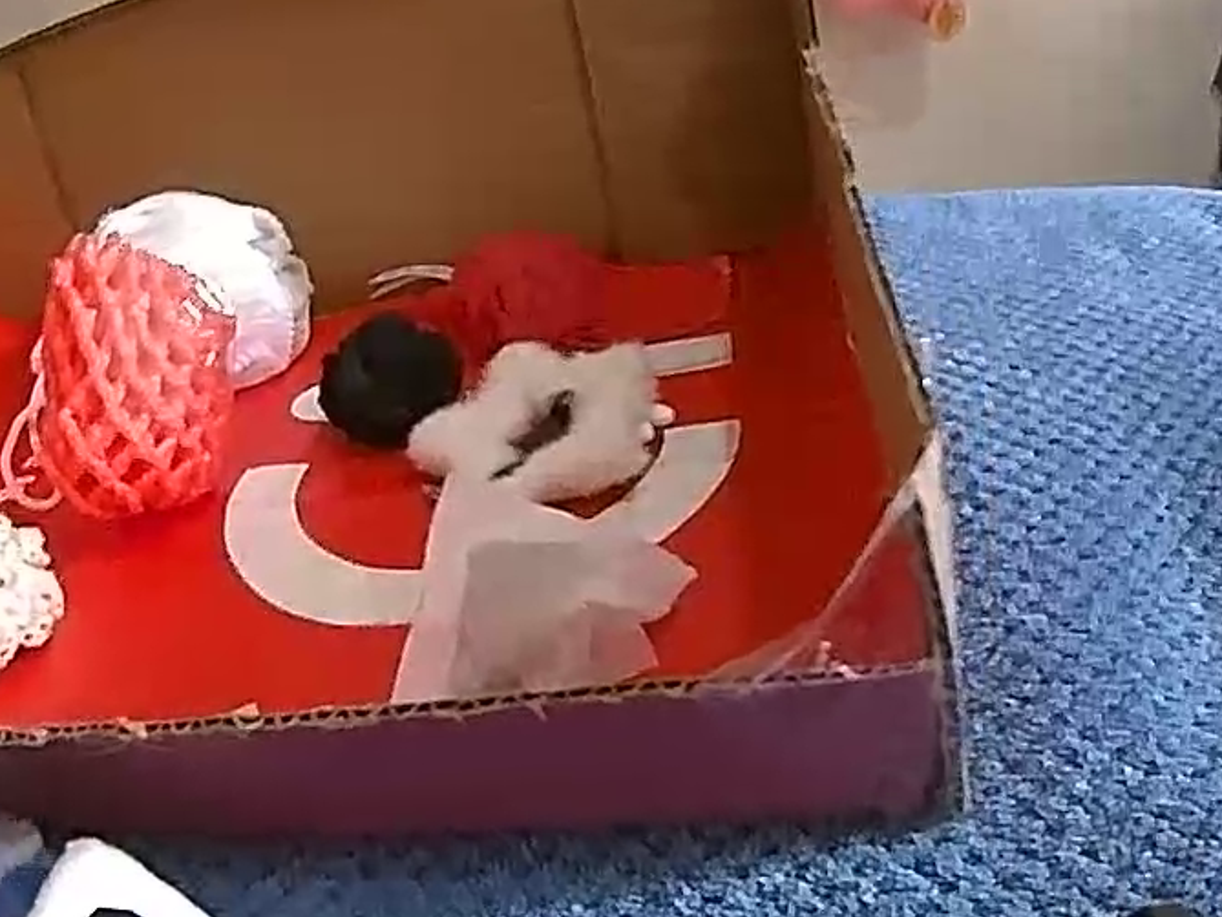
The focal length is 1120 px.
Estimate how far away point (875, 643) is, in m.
0.144
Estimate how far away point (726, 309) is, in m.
0.346
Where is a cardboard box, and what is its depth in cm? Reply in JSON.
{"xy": [585, 57], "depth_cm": 34.1}
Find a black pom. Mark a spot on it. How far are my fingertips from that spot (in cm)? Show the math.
Where the fingertips would meet: at (643, 904), depth ≈ 12.9 cm
Black pom: at (391, 371), depth ≈ 29.4 cm
Forward = object depth - fingertip depth = 29.4 - 12.9 = 16.5 cm
Right of the fingertips ≈ -6.6 cm
Down from the fingertips ≈ -9.7 cm
Total distance = √(forward² + right² + down²) = √(16.5² + (-6.6)² + (-9.7)²) = 20.2 cm
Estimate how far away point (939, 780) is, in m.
0.170
